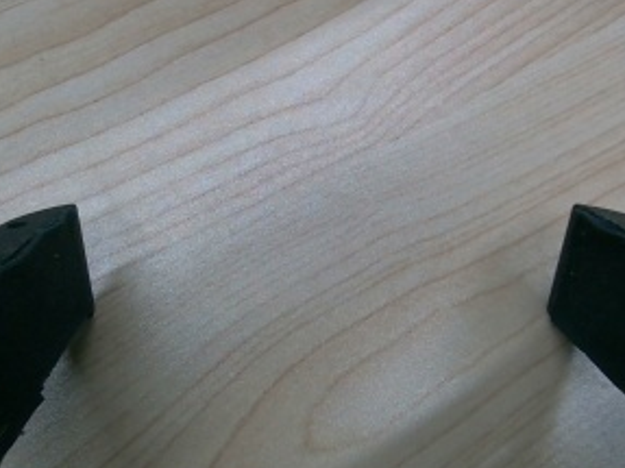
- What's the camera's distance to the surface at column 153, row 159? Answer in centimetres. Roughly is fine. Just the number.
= 11
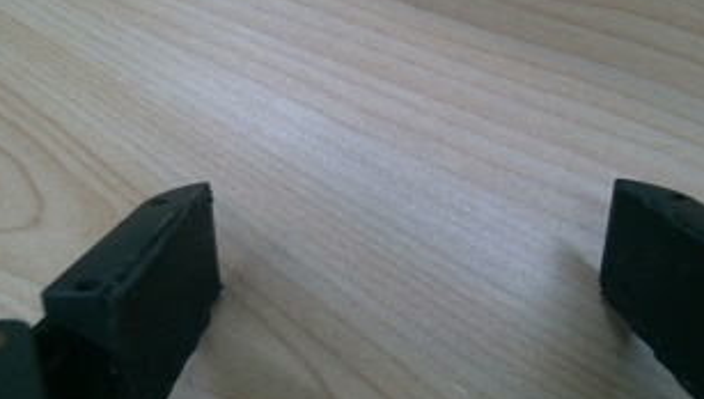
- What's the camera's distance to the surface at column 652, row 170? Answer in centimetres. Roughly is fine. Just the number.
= 11
